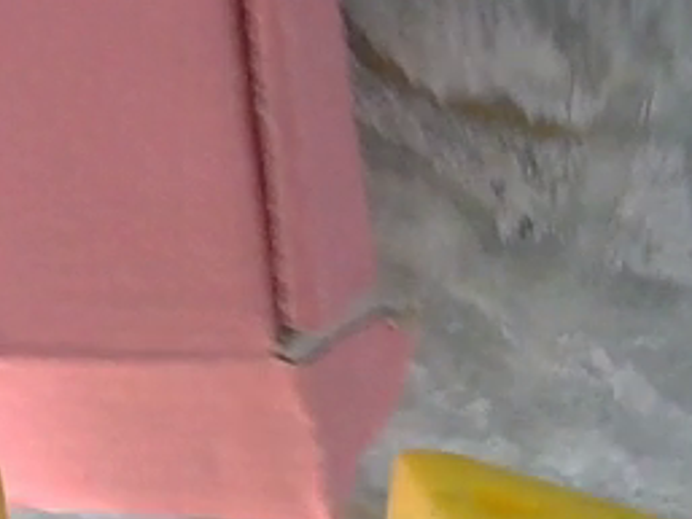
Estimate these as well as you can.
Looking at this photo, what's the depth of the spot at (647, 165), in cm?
about 15.3 cm
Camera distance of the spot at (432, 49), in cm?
about 15.5 cm
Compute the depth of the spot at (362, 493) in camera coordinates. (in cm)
about 18.4 cm
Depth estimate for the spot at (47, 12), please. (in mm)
about 129 mm
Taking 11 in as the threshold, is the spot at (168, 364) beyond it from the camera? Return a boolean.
false
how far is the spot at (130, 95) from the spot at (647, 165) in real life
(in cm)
about 7.3 cm
